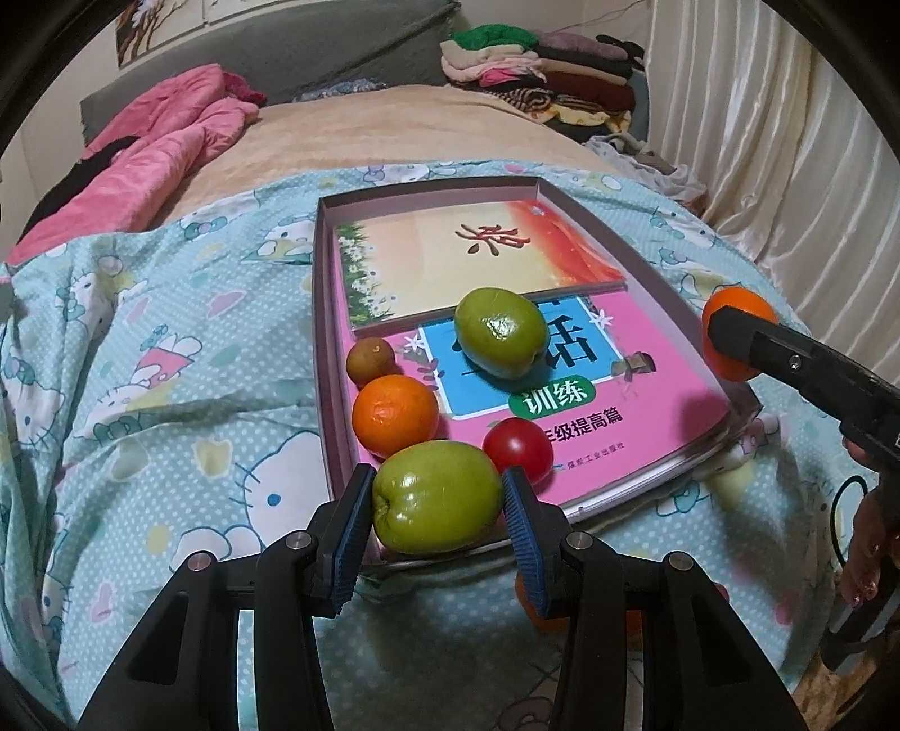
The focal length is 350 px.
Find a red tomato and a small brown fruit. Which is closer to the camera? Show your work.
Red tomato: at (517, 450), depth ≈ 13.5 cm
Small brown fruit: at (371, 361), depth ≈ 16.3 cm
Comparison: 13.5 < 16.3
Closer: red tomato
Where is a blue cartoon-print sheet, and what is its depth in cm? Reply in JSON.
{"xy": [169, 394], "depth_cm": 15.3}
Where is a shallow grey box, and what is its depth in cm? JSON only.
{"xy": [321, 315], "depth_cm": 18.2}
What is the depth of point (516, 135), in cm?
55.0
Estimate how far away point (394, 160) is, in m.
0.405
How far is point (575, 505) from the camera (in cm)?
13.8
